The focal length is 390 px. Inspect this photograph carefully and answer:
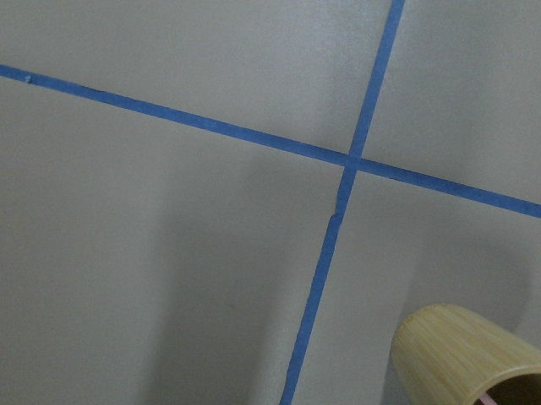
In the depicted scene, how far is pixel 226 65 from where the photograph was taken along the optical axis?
318 mm

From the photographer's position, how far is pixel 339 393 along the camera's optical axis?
0.305 metres

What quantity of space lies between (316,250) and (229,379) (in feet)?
0.410

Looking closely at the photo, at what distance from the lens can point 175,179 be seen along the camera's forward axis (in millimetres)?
320

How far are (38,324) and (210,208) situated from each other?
0.578 ft

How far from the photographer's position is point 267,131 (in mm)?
314

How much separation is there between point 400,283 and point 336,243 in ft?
0.190

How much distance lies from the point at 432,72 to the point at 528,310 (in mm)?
196

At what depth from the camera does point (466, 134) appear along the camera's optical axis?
0.987ft

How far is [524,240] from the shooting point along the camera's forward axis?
296 mm

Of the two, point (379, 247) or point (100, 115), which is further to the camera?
point (100, 115)

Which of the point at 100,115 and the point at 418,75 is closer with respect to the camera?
the point at 418,75

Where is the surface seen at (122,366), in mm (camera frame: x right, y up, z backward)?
(-122, -136, -320)

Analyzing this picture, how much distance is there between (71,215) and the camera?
0.326 metres

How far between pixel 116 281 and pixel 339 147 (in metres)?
0.212

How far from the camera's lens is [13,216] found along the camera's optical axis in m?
0.331

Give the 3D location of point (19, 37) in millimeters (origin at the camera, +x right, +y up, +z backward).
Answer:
(-217, 141, -335)

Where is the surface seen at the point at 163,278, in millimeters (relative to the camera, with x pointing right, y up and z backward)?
(-88, -63, -319)

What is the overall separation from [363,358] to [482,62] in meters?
0.247

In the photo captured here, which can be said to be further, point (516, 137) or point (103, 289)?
point (103, 289)

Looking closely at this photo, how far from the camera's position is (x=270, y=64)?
0.315m
